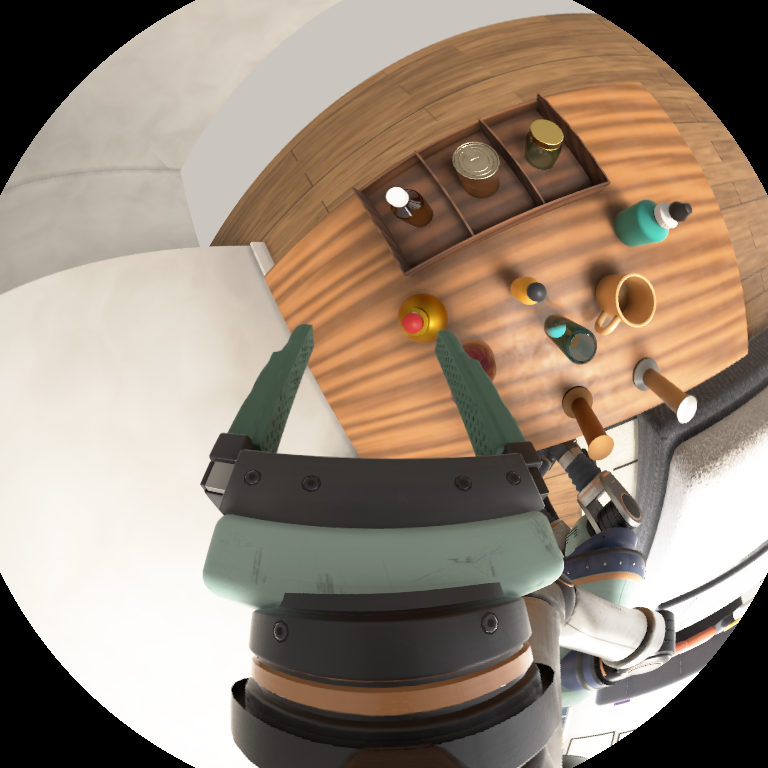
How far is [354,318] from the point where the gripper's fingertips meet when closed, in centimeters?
33.7

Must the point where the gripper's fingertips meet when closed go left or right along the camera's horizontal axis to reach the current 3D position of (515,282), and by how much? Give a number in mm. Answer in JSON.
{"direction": "right", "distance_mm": 179}

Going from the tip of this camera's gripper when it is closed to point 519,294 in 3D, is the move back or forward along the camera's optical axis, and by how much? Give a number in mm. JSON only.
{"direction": "forward", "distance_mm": 96}

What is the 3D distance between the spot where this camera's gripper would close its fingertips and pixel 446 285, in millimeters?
284

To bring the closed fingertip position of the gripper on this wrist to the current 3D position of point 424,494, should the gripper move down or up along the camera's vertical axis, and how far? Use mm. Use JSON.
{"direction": "down", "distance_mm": 56}

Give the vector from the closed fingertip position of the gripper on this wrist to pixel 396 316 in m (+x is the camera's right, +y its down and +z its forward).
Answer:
(0.028, -0.090, 0.283)

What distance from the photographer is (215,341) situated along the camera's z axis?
39.87 inches

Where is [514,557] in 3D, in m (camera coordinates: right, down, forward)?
(0.028, 0.037, 0.041)

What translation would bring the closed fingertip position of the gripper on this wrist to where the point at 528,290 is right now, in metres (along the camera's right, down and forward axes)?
(0.146, -0.061, 0.047)

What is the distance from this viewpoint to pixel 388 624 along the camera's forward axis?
24mm

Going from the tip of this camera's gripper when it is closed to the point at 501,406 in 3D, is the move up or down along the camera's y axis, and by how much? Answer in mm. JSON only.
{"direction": "down", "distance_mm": 40}

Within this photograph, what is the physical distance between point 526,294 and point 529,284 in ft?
0.083

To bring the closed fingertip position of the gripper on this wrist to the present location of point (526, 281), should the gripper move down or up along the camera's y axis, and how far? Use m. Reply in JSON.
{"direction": "up", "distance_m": 0.087}

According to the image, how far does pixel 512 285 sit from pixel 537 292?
0.134 meters

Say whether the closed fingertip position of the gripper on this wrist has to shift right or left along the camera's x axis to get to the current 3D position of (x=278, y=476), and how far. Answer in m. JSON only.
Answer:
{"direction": "left", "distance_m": 0.020}

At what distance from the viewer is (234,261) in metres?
1.206

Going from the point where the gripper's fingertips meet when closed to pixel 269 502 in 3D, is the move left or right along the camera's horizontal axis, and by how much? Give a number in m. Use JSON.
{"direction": "left", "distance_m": 0.020}

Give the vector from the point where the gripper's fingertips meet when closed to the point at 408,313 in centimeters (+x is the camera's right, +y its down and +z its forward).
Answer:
(4.1, -7.3, 20.2)

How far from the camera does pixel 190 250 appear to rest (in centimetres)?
96.5
